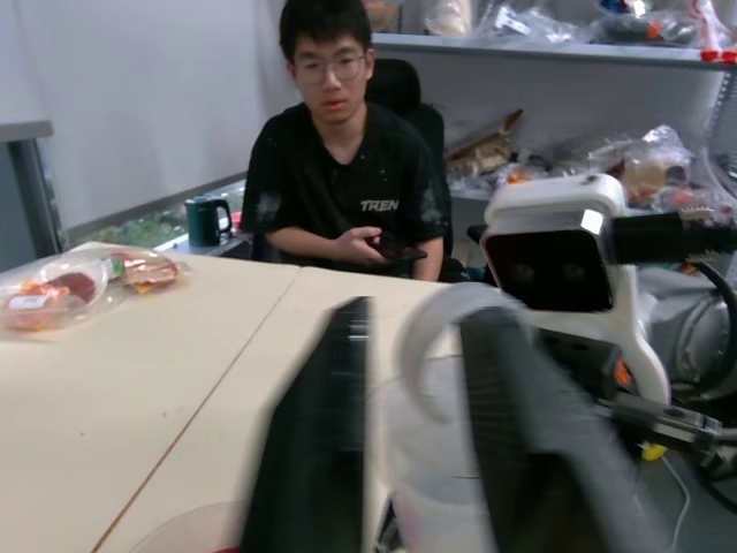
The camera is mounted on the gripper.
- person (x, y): (x=341, y=160)
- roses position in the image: Not found
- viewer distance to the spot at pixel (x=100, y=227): 1.030 metres
